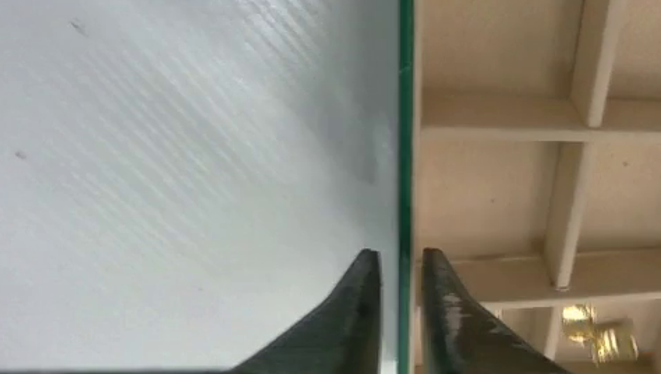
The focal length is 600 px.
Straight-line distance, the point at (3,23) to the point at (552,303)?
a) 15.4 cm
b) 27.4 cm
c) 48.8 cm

a)

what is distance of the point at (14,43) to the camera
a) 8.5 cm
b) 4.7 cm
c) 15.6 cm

c)

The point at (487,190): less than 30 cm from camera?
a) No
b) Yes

b)

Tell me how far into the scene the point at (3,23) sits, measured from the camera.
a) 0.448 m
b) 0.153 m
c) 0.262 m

b)

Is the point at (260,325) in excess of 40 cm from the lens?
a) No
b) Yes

a)

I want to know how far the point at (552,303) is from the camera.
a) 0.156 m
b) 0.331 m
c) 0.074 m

a)

